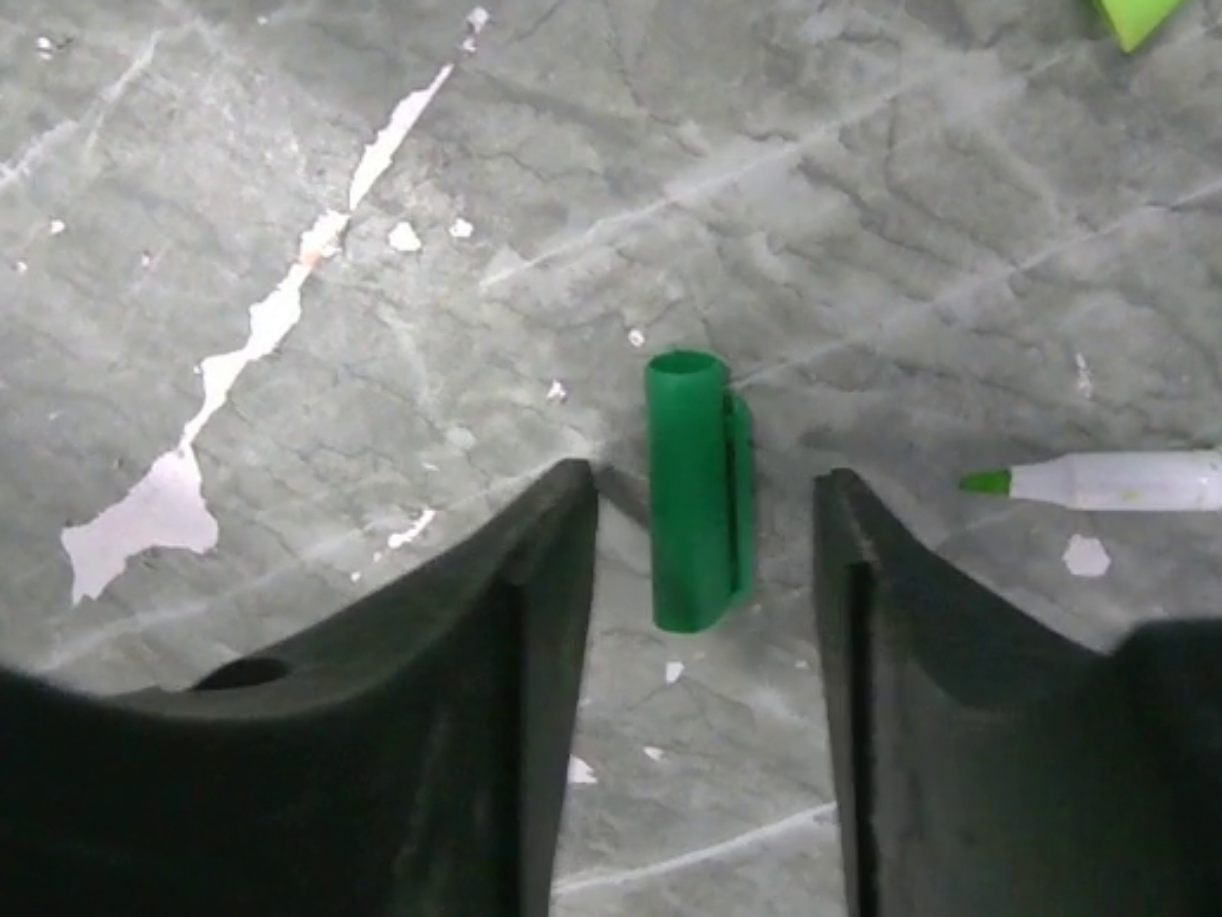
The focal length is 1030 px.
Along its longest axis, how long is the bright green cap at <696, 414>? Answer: roughly 4.2 cm
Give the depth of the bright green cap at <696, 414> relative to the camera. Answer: roughly 14.4 cm
